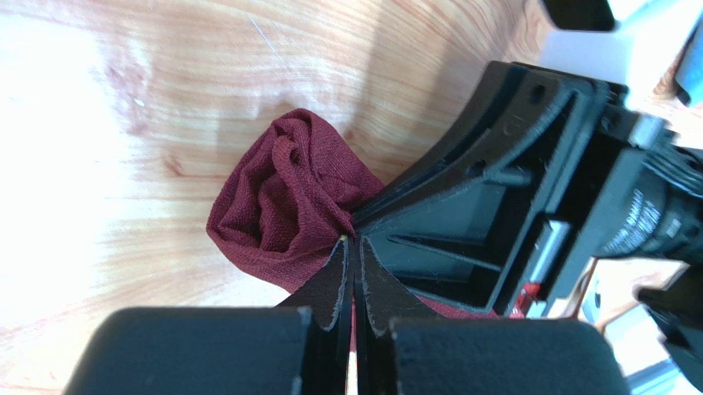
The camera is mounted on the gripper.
Please identify which of pixel (621, 261) and pixel (163, 112) is nearest the camera.
A) pixel (163, 112)
B) pixel (621, 261)
A) pixel (163, 112)

Tell me the distance between pixel (81, 100) and pixel (263, 100).
A) 2.5 inches
B) 1.2 inches
A) 2.5 inches

What is the true 3D distance from pixel (621, 261) to pixel (239, 167)?
A) 7.8 inches
B) 16.0 inches
B) 16.0 inches

Depth estimate for pixel (592, 124), please.
A) 10.0 inches
B) 2.3 inches
C) 4.8 inches
C) 4.8 inches

how far apart pixel (163, 112) and pixel (260, 128)
A) 1.4 inches
B) 2.7 inches
A) 1.4 inches

Estimate the camera's range to pixel (81, 100).
A) 8.5 inches
B) 4.8 inches
B) 4.8 inches

Distance of pixel (239, 167) from camera < 2 inches?
A) Yes
B) No
B) No

